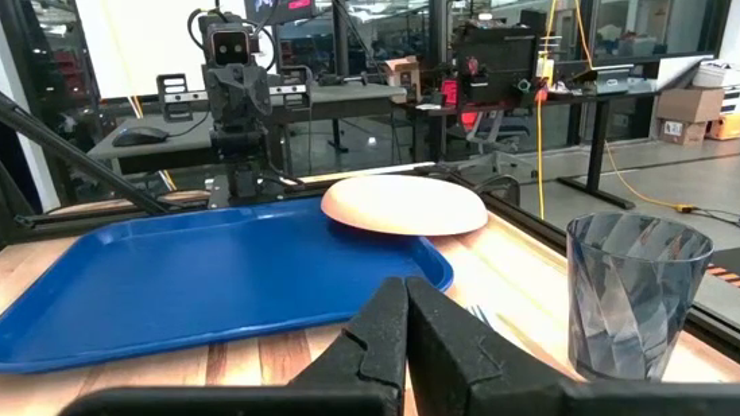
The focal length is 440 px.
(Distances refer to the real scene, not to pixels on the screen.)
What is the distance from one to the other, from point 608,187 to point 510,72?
5.000ft

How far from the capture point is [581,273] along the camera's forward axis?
1.022 ft

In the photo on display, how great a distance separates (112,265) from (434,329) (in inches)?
22.70

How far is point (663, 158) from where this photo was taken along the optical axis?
394.6 cm

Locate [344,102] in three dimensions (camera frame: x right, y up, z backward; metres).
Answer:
(-0.065, 0.267, -1.117)

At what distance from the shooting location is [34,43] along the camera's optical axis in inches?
123.61

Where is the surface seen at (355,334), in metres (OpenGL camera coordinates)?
(-0.002, -0.021, -0.072)

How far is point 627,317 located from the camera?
298 millimetres

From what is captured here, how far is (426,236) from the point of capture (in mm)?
595

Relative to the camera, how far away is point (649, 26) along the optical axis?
4.483m

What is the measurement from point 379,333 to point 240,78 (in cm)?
50.2

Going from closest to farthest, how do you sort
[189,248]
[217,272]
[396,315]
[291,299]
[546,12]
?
[396,315] < [291,299] < [217,272] < [189,248] < [546,12]

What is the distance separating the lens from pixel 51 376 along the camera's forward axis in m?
0.356

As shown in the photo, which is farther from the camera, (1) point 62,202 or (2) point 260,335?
(1) point 62,202

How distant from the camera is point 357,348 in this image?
0.220 feet

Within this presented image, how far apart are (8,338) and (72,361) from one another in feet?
0.315

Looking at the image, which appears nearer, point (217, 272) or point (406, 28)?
point (217, 272)

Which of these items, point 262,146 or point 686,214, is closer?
point 262,146

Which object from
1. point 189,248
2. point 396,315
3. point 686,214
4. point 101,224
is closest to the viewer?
point 396,315

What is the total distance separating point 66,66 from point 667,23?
553.6 centimetres

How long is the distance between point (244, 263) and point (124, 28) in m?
2.915

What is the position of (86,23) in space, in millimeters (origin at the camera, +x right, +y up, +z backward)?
(-1772, 1155, -2718)

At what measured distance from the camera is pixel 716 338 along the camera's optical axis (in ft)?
1.180
